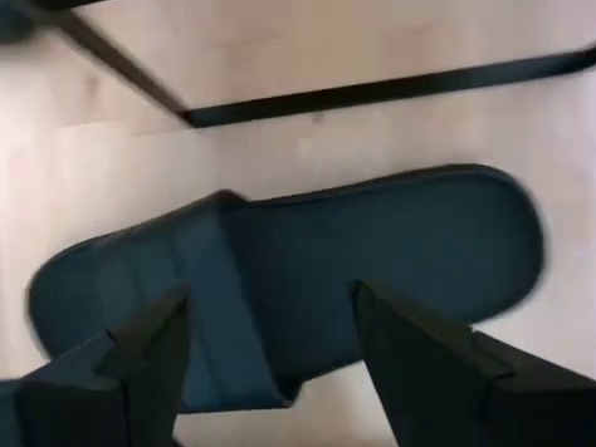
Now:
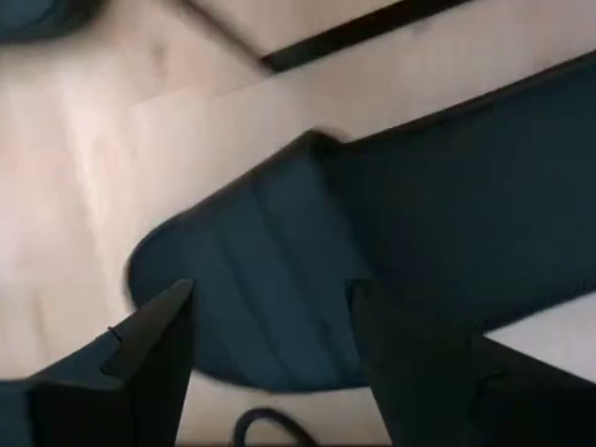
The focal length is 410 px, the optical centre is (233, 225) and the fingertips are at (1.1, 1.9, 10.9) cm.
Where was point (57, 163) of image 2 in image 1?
out of view
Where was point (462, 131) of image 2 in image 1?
[340, 210]
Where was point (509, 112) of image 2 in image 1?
[374, 201]
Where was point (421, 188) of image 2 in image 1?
[302, 250]
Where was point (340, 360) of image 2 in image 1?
[221, 386]
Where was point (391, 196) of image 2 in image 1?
[278, 252]
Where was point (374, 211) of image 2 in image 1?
[262, 262]
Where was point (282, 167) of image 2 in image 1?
[191, 218]
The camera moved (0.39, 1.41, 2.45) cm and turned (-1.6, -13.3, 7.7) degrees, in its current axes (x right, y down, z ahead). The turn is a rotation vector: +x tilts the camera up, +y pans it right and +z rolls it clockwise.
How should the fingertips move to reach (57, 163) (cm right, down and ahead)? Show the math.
Same point in image 1: out of view, so can't triangulate
Depth ≈ 26.3 cm
Right of the camera = (x - centre x) * depth / focal length = (57 - 233) * 26.3 / 410 = -11.3 cm
Down from the camera = (y - centre y) * depth / focal length = (163 - 225) * 26.3 / 410 = -4.0 cm
Offset = (right, down, depth) - fingertips = (-11.3, -4.0, 26.3) - (1.1, 1.9, 10.9) = (-12.4, -5.9, 15.4) cm
Is that point where the fingertips would close? no
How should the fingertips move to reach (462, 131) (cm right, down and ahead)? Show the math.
Same point in image 1: (340, 210)
Lens distortion: small
With the camera's turn undone = (340, 210) rotated by (1.6, 13.3, -7.7) degrees = (446, 174)
Shift in y = 174 - 131 = 43 px
Pixels from centre = 174 - 225 = -51 px
Depth = (focal length * move down - pixels from centre * move ahead) / shift = (410 * 1.41 - (-51) * 2.45) / 43 = (578.1 - (-124.95)) / 43 = 703.05 / 43 = 16.3 cm
Right of the camera = (x - centre x) * depth / focal length = (462 - 233) * 16.3 / 410 = 9.1 cm
Down from the camera = (y - centre y) * depth / focal length = (131 - 225) * 16.3 / 410 = -3.7 cm
Offset = (right, down, depth) - fingertips = (9.1, -3.7, 16.3) - (1.1, 1.9, 10.9) = (8.0, -5.6, 5.4) cm
Is that point where the fingertips would close? no
